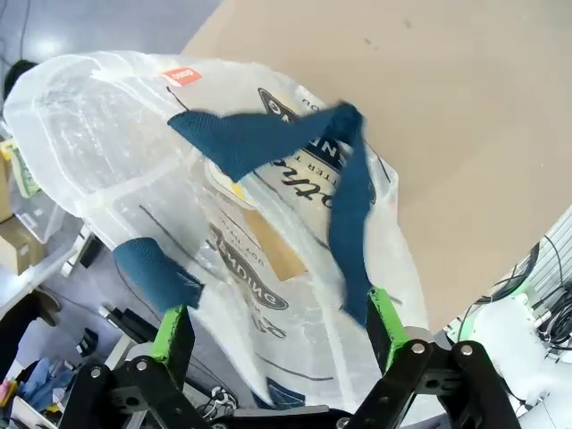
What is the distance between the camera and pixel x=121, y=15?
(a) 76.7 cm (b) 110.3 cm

b

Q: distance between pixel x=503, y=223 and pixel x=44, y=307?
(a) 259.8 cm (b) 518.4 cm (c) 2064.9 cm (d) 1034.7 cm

a

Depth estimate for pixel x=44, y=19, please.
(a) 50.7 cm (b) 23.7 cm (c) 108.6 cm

c

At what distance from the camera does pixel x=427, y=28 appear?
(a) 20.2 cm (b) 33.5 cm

b

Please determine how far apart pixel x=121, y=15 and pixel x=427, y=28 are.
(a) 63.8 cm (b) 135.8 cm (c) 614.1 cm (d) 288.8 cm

b

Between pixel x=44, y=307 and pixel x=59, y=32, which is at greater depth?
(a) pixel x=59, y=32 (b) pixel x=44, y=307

b

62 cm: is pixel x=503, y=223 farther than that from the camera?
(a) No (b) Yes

a

